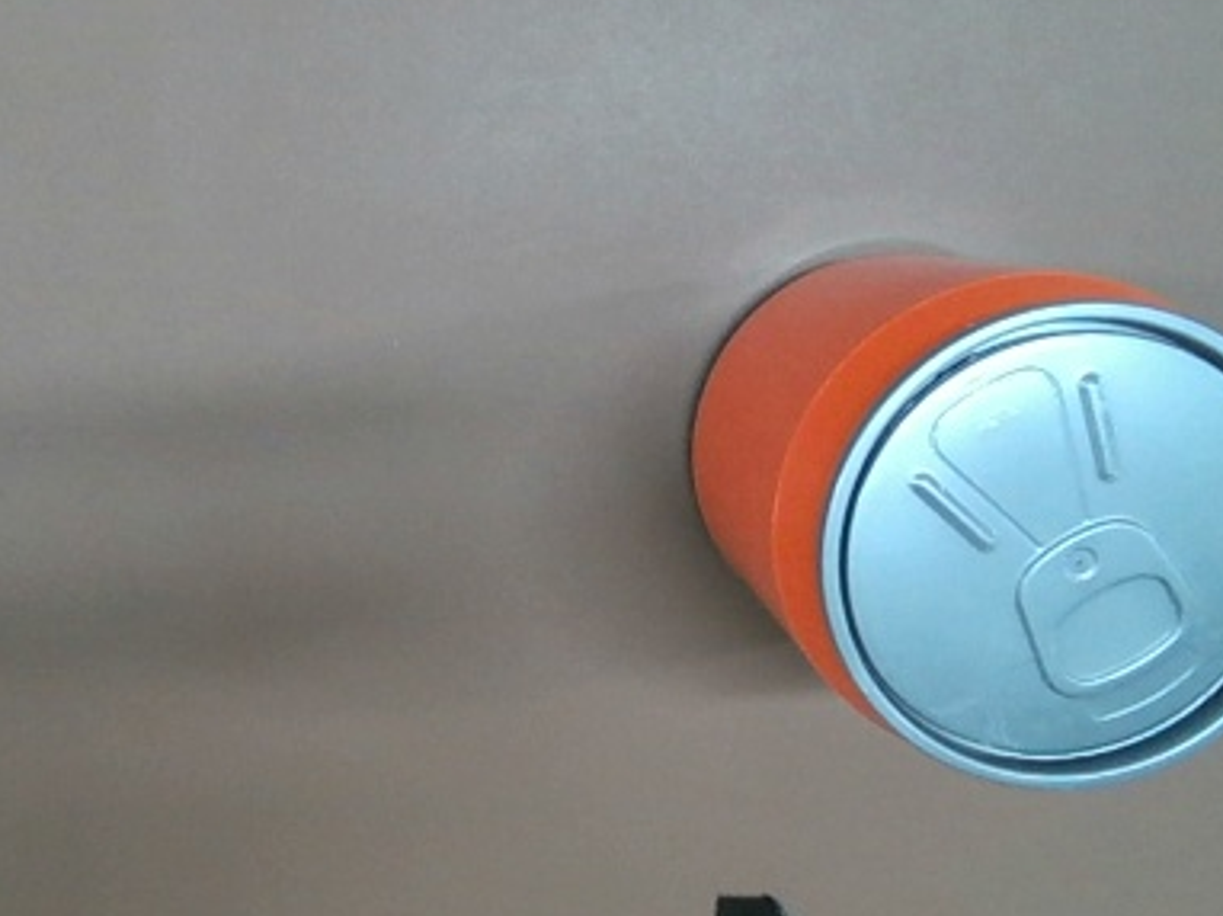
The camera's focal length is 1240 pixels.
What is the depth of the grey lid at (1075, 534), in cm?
42.3
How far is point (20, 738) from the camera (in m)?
0.655
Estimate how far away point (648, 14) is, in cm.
56.9
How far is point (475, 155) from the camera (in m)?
0.585
